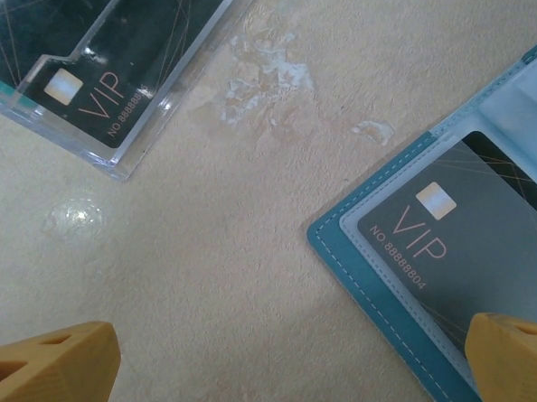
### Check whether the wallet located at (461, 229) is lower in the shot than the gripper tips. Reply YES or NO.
NO.

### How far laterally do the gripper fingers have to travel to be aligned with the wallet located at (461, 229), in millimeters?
Right 56 millimeters.

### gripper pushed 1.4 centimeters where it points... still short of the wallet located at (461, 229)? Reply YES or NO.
YES.

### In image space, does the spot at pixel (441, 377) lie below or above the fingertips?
Below.

